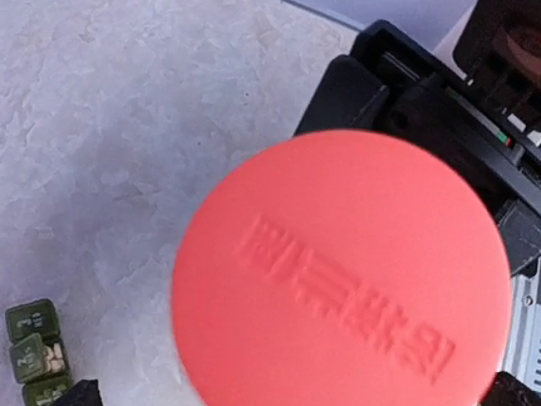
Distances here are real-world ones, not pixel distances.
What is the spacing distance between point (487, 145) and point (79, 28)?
470 millimetres

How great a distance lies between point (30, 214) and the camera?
1.148 feet

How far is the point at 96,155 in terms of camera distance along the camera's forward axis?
386 mm

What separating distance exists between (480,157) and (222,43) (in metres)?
0.40

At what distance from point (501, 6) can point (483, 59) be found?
0.02 m

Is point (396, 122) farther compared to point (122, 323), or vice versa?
point (122, 323)

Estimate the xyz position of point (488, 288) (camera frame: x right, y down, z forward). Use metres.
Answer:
(0.030, 0.012, 0.055)

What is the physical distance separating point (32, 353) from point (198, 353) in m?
0.27

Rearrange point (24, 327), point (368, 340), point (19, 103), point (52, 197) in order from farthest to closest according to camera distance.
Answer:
point (19, 103), point (52, 197), point (24, 327), point (368, 340)

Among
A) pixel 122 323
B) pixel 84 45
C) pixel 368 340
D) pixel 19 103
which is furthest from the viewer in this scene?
pixel 84 45

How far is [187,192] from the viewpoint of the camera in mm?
386

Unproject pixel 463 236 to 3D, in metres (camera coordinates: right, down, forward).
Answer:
(0.026, 0.005, 0.057)

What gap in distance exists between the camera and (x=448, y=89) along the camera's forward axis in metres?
0.14

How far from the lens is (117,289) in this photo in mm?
337

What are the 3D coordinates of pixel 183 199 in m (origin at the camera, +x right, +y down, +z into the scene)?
(-0.076, -0.003, 0.383)

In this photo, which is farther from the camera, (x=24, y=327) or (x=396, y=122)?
(x=24, y=327)

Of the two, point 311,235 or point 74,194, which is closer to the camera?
point 311,235

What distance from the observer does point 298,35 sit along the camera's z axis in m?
0.50

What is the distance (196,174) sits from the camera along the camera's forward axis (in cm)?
39.6

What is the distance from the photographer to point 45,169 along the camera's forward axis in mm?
371

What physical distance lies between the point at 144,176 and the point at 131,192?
20 millimetres

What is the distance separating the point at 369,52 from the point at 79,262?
0.952 ft

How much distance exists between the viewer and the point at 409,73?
144mm
